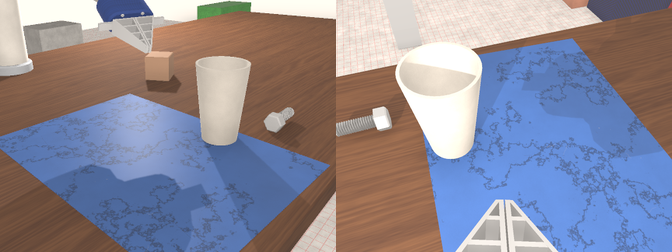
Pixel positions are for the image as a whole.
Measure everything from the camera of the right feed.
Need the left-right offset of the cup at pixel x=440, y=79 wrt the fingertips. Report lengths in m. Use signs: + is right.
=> -0.059
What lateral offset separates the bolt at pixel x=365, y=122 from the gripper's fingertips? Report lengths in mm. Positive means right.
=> -151
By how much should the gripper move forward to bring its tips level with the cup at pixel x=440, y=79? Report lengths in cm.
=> 14.6
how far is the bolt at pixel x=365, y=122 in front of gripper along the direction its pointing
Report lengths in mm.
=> 154
